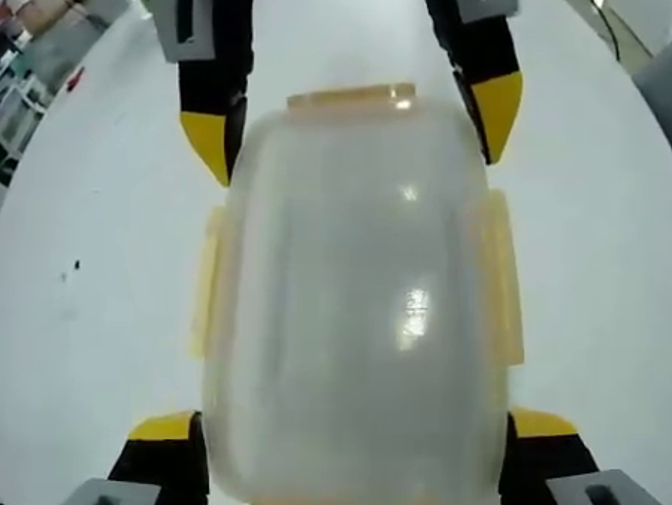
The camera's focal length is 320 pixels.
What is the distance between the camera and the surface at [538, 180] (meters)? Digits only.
0.176
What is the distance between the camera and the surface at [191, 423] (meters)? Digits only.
0.085
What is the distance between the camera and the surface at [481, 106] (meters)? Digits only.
0.107
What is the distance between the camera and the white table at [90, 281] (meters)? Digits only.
0.239
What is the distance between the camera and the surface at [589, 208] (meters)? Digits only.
0.161
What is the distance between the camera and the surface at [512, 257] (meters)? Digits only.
0.162
